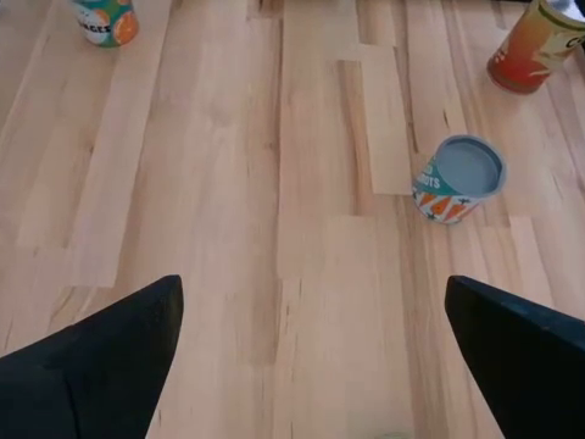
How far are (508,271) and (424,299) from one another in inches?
3.58

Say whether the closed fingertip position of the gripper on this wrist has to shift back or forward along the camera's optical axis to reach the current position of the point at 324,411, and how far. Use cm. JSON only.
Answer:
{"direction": "forward", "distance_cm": 19.8}

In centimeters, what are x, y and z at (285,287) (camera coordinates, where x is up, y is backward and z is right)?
(-5.9, -34.5, -0.6)

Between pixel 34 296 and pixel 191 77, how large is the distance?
0.879ft

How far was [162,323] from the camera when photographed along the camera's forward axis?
0.293 ft

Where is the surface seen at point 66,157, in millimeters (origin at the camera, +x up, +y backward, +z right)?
(60, -376, -219)

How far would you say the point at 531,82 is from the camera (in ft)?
1.497

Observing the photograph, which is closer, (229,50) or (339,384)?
(339,384)

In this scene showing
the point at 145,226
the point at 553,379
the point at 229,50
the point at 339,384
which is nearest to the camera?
the point at 553,379

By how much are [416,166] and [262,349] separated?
0.786 feet

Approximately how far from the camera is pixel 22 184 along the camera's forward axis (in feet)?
1.181

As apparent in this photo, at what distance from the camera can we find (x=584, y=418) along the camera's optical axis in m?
0.066

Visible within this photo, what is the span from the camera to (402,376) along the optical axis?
32.4 centimetres

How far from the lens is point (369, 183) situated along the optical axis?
39.8 centimetres

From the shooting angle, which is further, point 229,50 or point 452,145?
point 229,50

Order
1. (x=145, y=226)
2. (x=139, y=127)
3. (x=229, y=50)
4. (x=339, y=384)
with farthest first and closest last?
(x=229, y=50) → (x=139, y=127) → (x=145, y=226) → (x=339, y=384)

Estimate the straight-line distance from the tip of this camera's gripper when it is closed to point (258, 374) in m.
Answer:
0.232

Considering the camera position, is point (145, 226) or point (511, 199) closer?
point (145, 226)

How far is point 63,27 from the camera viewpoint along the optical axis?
0.446 metres

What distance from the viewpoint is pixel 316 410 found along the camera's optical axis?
0.306 metres

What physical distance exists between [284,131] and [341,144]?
6.1 centimetres

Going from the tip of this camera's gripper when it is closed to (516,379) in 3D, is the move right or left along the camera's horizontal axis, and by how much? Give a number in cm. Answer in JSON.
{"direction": "right", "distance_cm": 3.8}

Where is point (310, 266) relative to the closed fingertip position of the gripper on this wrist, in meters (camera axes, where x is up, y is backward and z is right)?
(-0.023, -0.246, 0.007)

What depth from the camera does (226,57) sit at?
17.71 inches

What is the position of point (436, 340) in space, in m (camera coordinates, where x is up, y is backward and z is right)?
(-0.104, -0.339, 0.124)

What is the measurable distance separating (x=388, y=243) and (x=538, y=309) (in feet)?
0.957
